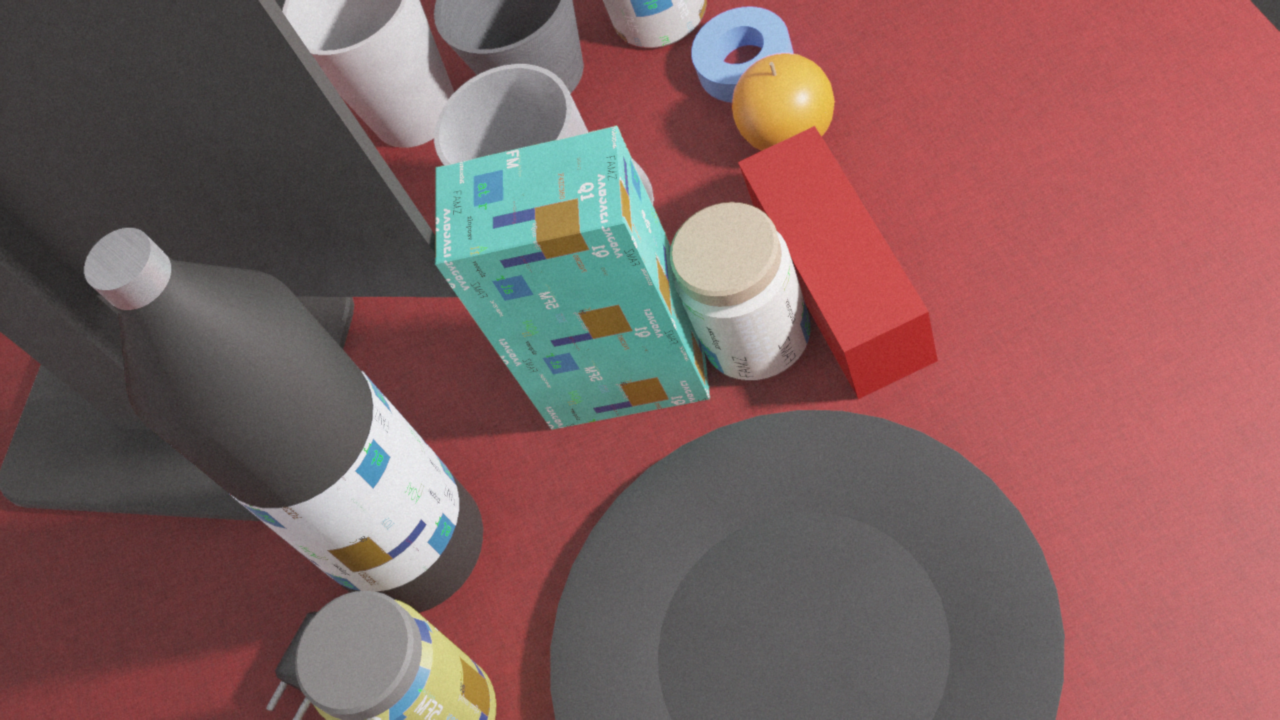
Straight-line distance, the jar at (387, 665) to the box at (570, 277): 208 millimeters.
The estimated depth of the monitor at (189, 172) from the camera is 712 millimeters.
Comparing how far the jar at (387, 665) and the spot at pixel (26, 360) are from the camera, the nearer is the jar at (387, 665).
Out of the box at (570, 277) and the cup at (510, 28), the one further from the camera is the cup.
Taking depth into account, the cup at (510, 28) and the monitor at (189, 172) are 363 millimeters apart.
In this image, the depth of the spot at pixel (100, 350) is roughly 850 millimeters.
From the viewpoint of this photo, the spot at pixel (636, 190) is 758 millimeters away.
